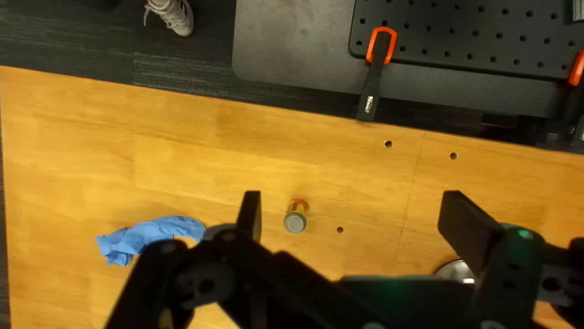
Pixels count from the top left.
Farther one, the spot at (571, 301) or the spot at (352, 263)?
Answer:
The spot at (352, 263)
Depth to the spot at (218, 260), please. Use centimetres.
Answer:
11 centimetres
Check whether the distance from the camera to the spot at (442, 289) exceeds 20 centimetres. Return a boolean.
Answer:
False
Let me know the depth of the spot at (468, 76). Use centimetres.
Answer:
42 centimetres
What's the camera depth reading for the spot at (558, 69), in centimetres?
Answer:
39 centimetres
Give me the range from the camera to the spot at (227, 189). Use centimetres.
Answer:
48 centimetres
